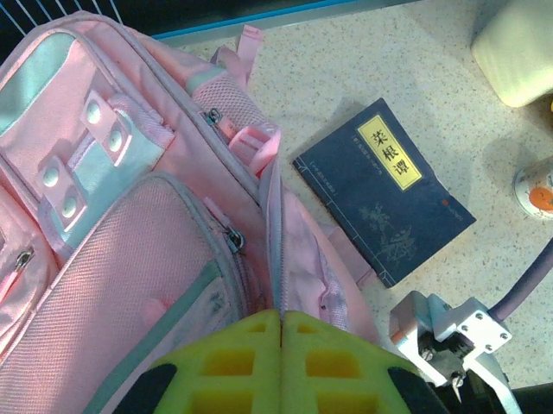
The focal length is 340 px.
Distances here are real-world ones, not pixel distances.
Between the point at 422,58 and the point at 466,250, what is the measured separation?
10.67 inches

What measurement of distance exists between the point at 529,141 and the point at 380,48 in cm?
23.6

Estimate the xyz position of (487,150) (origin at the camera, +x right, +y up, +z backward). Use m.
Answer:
(0.278, 0.074, -0.438)

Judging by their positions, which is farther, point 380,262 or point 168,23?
point 168,23

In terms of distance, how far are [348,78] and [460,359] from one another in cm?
37.4

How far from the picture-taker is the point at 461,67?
0.469 metres

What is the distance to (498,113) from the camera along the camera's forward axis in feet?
1.491

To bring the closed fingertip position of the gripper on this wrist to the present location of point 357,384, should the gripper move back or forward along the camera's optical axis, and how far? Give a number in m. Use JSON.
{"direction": "back", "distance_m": 0.035}

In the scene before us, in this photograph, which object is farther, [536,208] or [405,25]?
[405,25]

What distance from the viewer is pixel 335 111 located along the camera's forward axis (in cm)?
43.4

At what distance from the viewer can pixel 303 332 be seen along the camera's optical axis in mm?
79

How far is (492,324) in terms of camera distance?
0.533 ft

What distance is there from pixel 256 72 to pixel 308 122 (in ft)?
0.324

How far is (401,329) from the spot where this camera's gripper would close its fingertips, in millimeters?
120

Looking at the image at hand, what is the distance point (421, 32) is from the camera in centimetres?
48.0

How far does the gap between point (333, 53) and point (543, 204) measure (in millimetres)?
321

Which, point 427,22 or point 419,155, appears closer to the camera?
point 419,155

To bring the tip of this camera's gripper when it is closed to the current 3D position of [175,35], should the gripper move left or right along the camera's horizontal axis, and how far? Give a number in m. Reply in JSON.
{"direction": "left", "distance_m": 0.136}

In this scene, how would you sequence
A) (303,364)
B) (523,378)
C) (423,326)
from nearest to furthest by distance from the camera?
1. (303,364)
2. (423,326)
3. (523,378)

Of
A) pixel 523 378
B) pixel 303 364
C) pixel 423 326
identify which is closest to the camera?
pixel 303 364

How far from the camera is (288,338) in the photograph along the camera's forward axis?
74 millimetres

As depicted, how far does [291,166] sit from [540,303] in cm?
33.3

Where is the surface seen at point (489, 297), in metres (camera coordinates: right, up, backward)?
(0.247, -0.105, -0.386)

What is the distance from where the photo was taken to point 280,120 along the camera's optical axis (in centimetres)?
42.3

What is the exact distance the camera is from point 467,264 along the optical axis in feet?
1.295

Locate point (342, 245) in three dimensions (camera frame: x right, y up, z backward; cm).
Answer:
(7.6, -4.5, -38.7)

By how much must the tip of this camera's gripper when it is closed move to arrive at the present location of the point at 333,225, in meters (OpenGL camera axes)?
(0.066, 0.012, -0.299)
